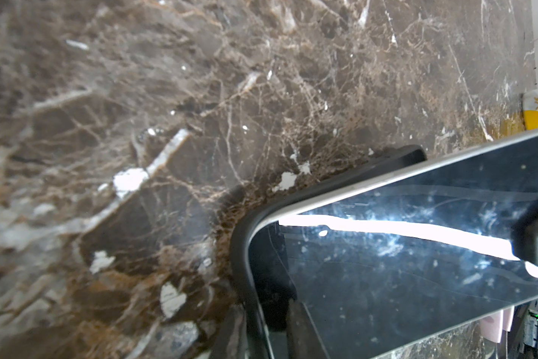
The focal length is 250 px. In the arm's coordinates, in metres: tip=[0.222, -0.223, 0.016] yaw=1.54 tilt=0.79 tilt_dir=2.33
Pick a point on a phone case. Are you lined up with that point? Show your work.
Phone case: at (240, 246)
Spot straight below the gripper: (264, 321)
Gap right in the image: about -0.012 m
Gap up in the image: about 0.027 m
Image right, in the arm's axes = (cos(yaw), sin(yaw)) = (cos(1.54), sin(1.54)) = (0.031, 1.000)
Image up, in the arm's axes = (-sin(yaw), cos(yaw)) = (-1.000, 0.031)
Move = gap right * image right + gap up * image up = -0.012 * (0.031, 1.000) + 0.027 * (-1.000, 0.031) = (-0.027, -0.011) m
New position = tip + move = (0.222, -0.223) + (-0.027, -0.011) = (0.195, -0.234) m
Length of the move = sqrt((-0.027)^2 + (-0.011)^2) = 0.029 m
Lined up (within 0.02 m)? 0.029 >= 0.02, so no
